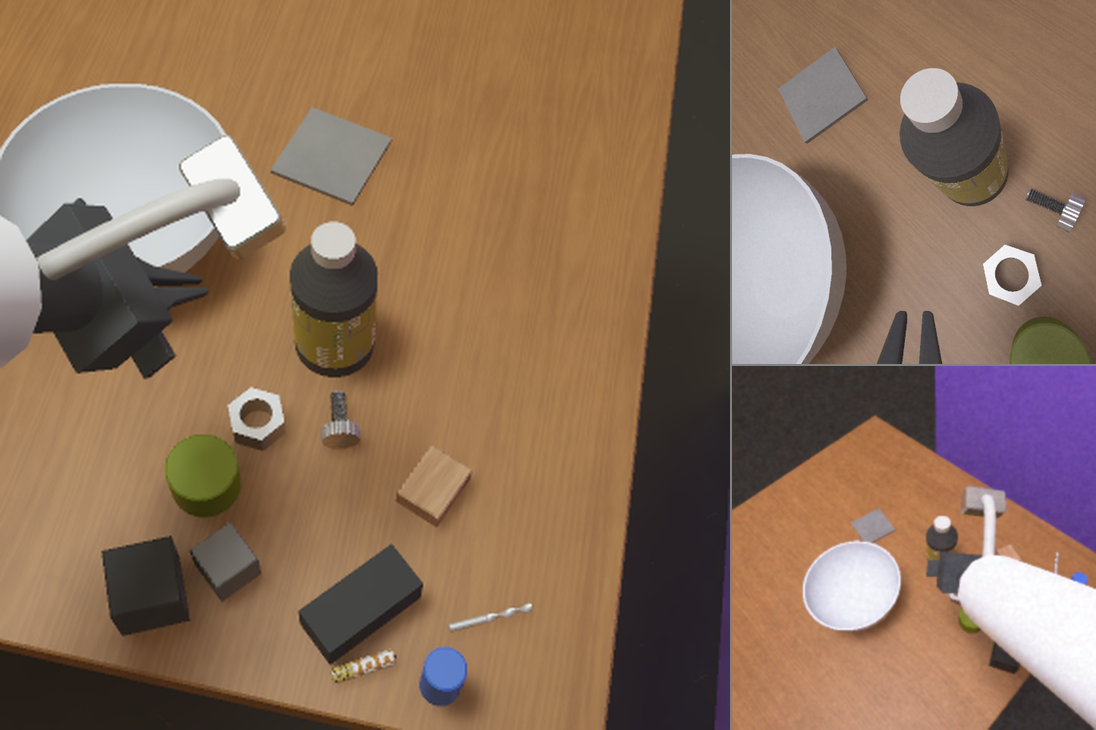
Say the depth of the nut at 996,286. Use a full sentence.

As far as I can tell, the nut at 996,286 is 25.0 cm from the camera.

What depth would a depth sensor at the camera report for pixel 1019,43? Use a full sentence.

The camera is separated from pixel 1019,43 by 31.5 cm.

Depth estimate for the bowl at 763,264, please. Use a full sentence.

The bowl at 763,264 has a depth from the camera of 33.9 cm.

In terms of distance from the camera, by what margin does the tile at 821,95 exceed pixel 1047,359? Use a full sentence.

The tile at 821,95 is farther from the camera than pixel 1047,359 by 15.1 cm.

Please verify whether the lens is less than 9.9 cm from the bolt at 1065,210. Return a boolean.

False

Need depth of the bottle at 953,137 from the camera. Use a full sentence.

The bottle at 953,137 is at a depth of 18.4 cm.

Which of pixel 1012,144 and the cylinder at 1047,343 is the camera farther from? Use a full sentence.

Of pixel 1012,144 and the cylinder at 1047,343, the one sitting further away is pixel 1012,144.

